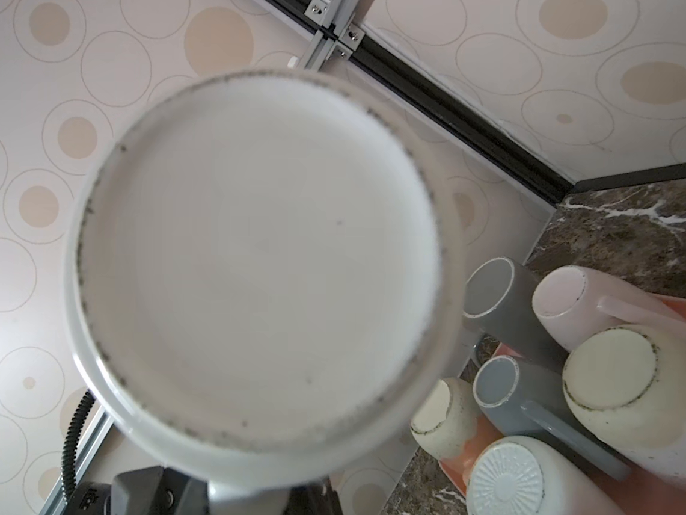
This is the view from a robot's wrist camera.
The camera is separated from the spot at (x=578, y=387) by 370 millimetres.
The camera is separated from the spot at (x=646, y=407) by 330 millimetres.
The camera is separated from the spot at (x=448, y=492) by 546 millimetres.
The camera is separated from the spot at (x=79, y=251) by 67 millimetres.
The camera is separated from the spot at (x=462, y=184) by 709 millimetres.
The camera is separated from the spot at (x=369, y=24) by 609 millimetres.
